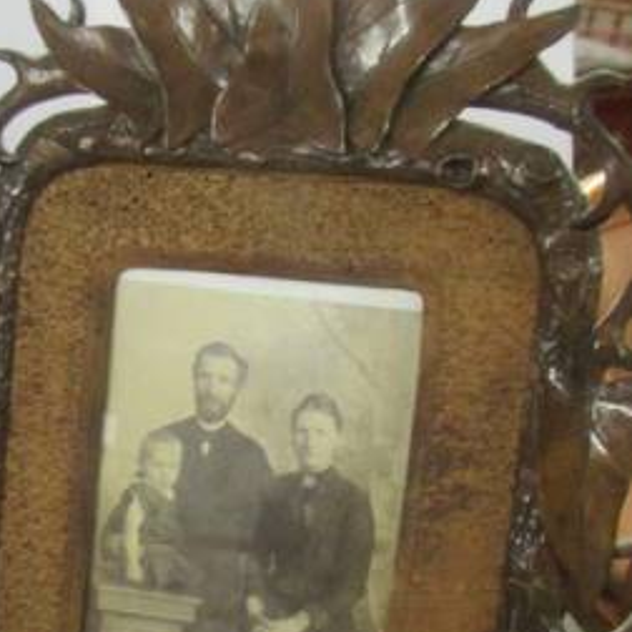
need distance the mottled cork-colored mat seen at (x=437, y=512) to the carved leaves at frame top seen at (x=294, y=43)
Around 14.2 centimetres.
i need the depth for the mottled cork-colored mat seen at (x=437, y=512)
44.1 centimetres, roughly.
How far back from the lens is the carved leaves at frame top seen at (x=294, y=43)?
Around 43.1 centimetres.
